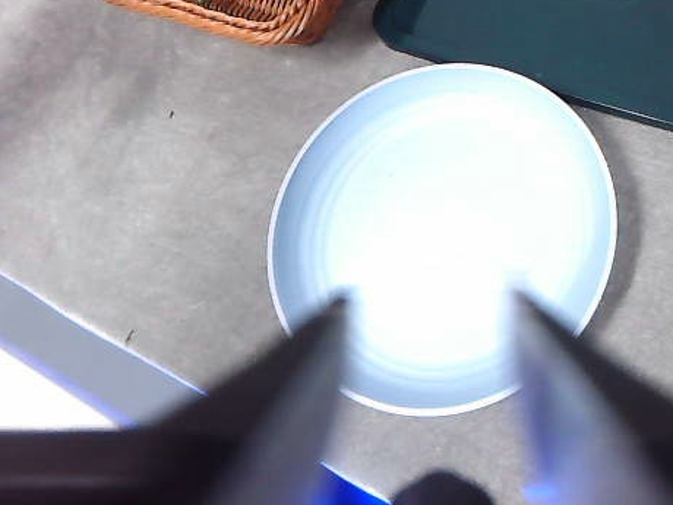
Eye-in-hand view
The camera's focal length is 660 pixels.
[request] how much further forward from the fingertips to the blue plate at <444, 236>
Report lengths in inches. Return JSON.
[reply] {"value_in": 9.3}
